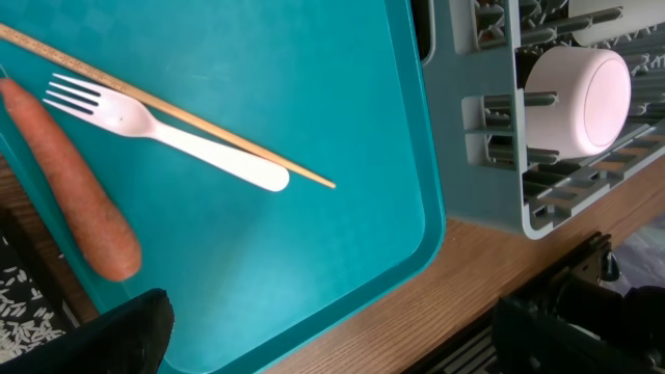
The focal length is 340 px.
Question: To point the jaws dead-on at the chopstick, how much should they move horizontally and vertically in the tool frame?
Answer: left: 17.4 centimeters, up: 6.5 centimeters

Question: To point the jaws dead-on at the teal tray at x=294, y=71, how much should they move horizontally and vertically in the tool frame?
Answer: left: 3.1 centimeters, up: 3.8 centimeters

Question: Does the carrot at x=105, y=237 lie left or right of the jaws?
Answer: left

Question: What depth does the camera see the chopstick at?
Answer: about 18.5 centimeters

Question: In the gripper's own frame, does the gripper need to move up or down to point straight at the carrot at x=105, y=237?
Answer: down

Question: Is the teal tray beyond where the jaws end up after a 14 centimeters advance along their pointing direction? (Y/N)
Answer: Y

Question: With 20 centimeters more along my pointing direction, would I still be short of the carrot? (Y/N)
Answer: N

